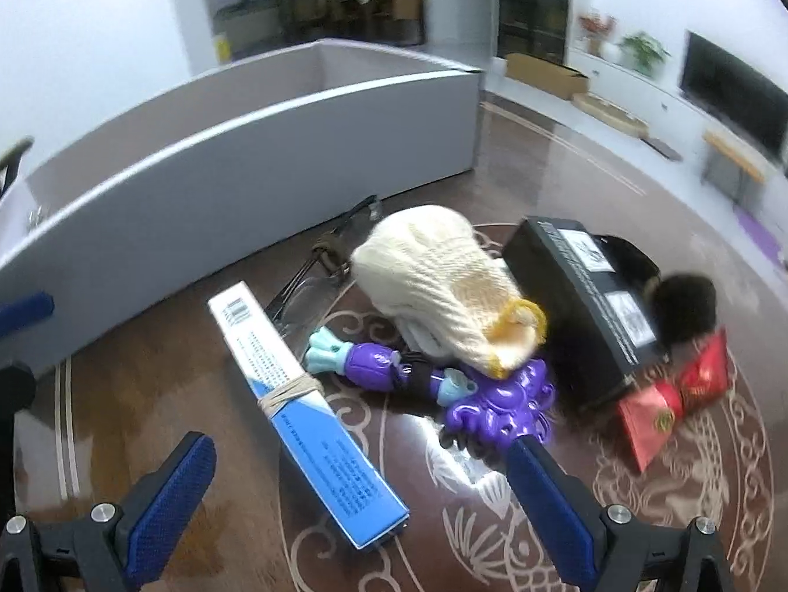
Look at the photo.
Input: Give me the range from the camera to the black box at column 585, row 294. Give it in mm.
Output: I'd estimate 149 mm.
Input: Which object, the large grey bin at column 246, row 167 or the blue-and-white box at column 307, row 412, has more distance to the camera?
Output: The large grey bin is the more distant one.
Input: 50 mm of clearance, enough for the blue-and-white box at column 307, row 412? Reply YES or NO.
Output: YES
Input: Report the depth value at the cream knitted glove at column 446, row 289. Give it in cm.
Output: It's 15.0 cm away.
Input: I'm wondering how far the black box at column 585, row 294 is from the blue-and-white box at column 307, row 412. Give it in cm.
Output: It's about 13.9 cm.
